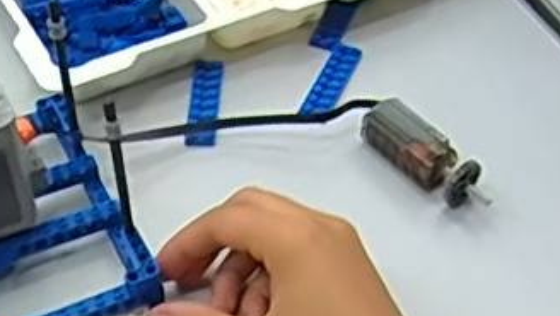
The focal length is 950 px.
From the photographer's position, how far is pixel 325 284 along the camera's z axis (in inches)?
14.31

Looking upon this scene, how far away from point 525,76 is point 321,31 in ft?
0.406

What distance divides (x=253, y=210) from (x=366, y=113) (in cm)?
12.5

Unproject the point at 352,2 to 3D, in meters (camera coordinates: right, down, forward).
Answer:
(0.044, -0.094, 0.575)

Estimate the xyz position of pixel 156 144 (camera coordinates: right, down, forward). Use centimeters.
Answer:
(-6.4, -0.7, 49.4)

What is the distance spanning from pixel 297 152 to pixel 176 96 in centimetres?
7.5

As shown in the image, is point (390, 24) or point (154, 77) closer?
point (154, 77)

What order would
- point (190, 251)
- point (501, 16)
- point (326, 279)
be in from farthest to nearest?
point (501, 16)
point (190, 251)
point (326, 279)

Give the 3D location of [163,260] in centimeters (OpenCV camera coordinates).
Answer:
(-5.1, 4.5, 41.6)

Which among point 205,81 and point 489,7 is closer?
point 205,81

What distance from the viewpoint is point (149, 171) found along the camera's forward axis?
0.483 metres

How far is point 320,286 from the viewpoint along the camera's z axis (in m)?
0.363

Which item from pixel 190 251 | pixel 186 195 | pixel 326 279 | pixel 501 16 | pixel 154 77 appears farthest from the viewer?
pixel 501 16

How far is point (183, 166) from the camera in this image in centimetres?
48.6

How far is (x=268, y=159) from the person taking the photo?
0.490 meters

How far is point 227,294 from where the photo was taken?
1.374 feet

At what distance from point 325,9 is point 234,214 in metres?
0.214

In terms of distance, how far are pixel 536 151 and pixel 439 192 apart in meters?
0.096

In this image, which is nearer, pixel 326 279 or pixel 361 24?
pixel 326 279

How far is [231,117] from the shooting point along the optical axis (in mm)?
505

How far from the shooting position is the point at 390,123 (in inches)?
19.19

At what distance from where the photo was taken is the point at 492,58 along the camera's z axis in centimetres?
57.5

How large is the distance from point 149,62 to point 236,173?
0.270 feet
